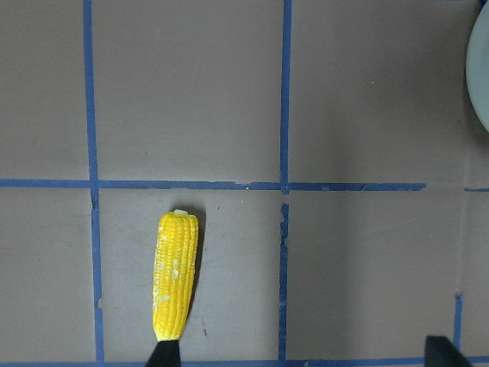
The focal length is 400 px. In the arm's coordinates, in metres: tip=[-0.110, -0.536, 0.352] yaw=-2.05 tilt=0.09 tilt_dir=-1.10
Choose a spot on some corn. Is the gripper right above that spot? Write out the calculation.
Corn: at (177, 276)
Spot straight below the gripper: (265, 238)
Error right in the picture ≈ -0.106 m
Error up in the picture ≈ -0.036 m
Picture right, in the arm's axes = (cos(yaw), sin(yaw)) = (cos(-2.05), sin(-2.05)) = (-0.461, -0.887)
Picture up, in the arm's axes = (-sin(yaw), cos(yaw)) = (0.887, -0.461)
Move = error right × picture right + error up × picture up = -0.106 × (-0.461, -0.887) + (-0.036) × (0.887, -0.461) = (0.017, 0.111) m
New position = tip + move = (-0.110, -0.536) + (0.017, 0.111) = (-0.093, -0.425) m
Distance to move = √(0.017² + 0.111²) = 0.112 m
Lined up (within 0.02 m)? 0.112 ≥ 0.02, so no
